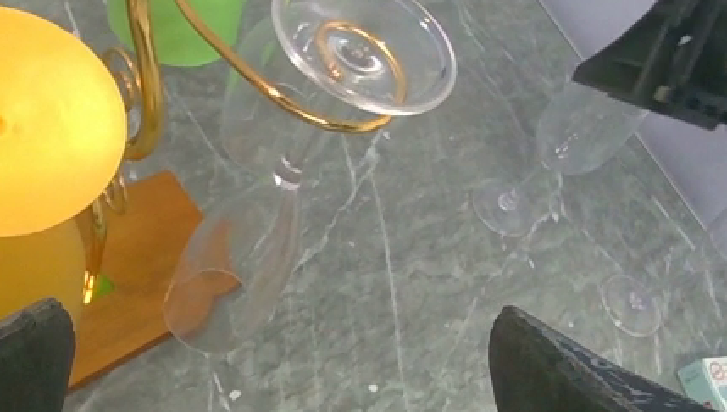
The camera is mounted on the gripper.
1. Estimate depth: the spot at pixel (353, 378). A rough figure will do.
57 centimeters.
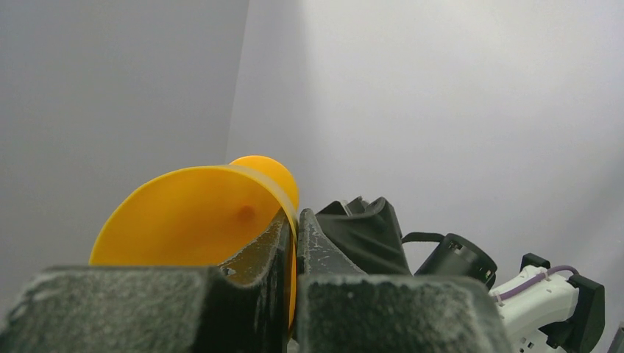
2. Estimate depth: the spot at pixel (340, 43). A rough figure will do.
78 centimeters.
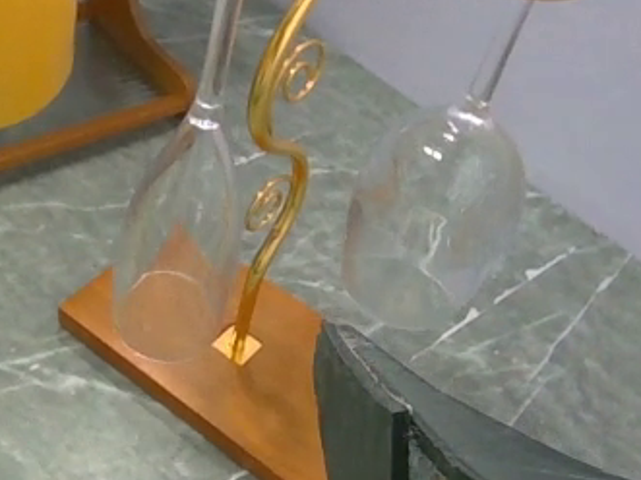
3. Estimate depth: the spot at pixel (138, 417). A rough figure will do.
52 centimeters.
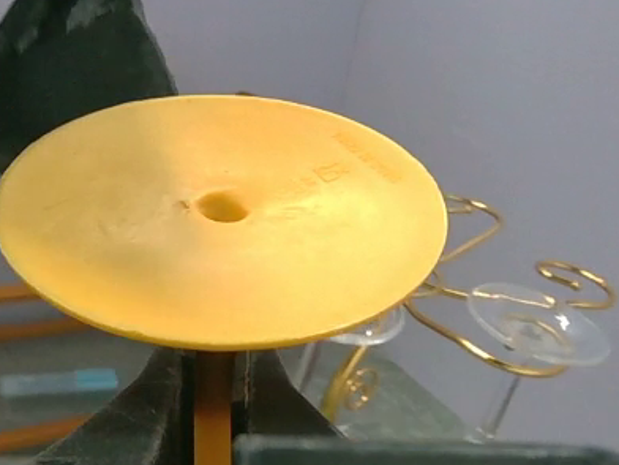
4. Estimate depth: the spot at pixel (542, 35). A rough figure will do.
72 centimeters.
